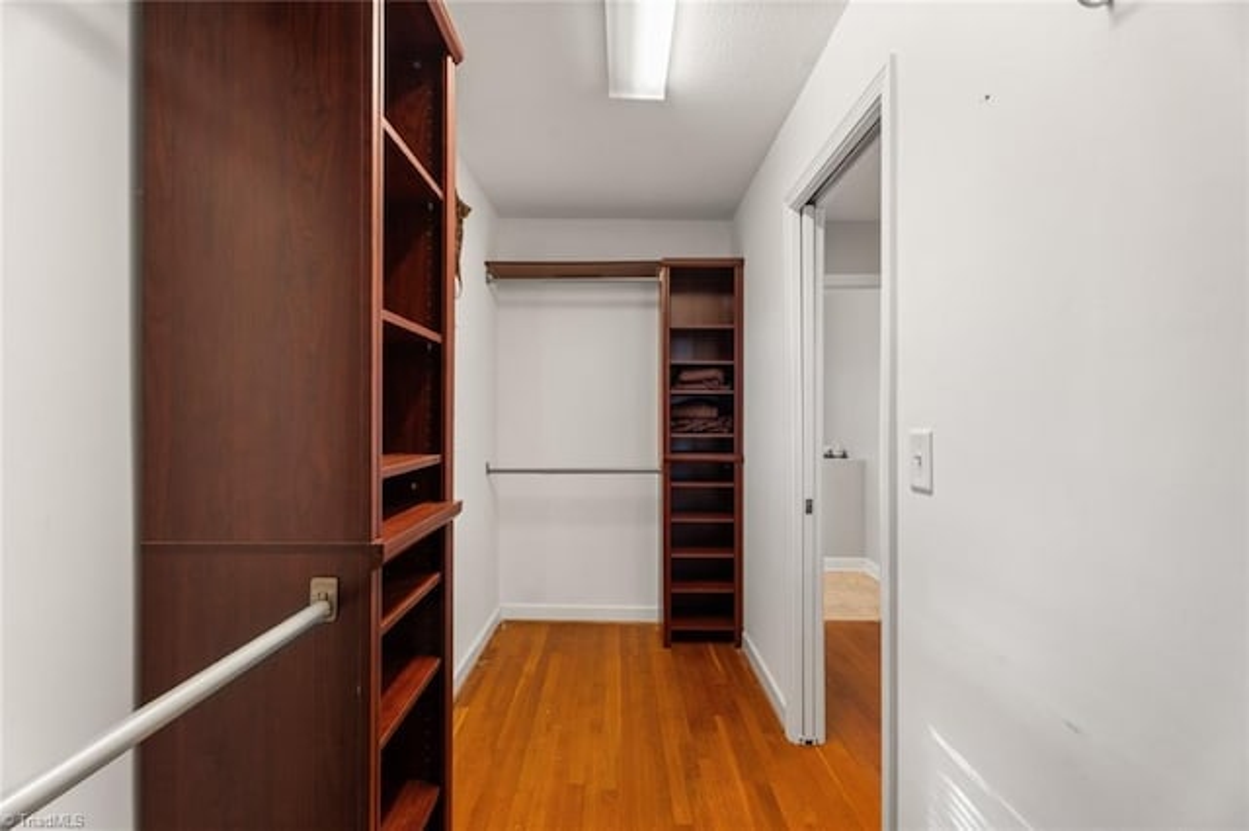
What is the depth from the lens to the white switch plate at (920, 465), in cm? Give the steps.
Opposite edges: (920, 429), (921, 493)
True size parallel to the image plane ≈ 14.3 cm
Apparent size = √((921 - 920)² + (493 - 429)²) = 64 px
Focal length ≈ 600 px
Distance from the camera = focal length · true size / apparent size = 600 · 14.3 / 64 = 134.1 cm
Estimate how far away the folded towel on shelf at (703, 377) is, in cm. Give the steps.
Opposite edges: (677, 375), (725, 375)
True size parallel to the image plane ≈ 28.3 cm
Apparent size = 725 - 677 = 48 px
Distance from the camera = focal length · true size / apparent size = 600 · 28.3 / 48 = 353.8 cm
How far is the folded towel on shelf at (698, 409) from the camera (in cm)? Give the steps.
Opposite edges: (670, 409), (719, 409)
True size parallel to the image plane ≈ 28.6 cm
Apparent size = 719 - 670 = 49 px
Distance from the camera = focal length · true size / apparent size = 600 · 28.6 / 49 = 350.2 cm
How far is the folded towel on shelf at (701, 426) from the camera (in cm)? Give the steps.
Opposite edges: (670, 427), (733, 425)
True size parallel to the image plane ≈ 36.9 cm
Apparent size = √((733 - 670)² + (427 - 425)²) = 63 px
Distance from the camera = focal length · true size / apparent size = 600 · 36.9 / 63 = 351.4 cm
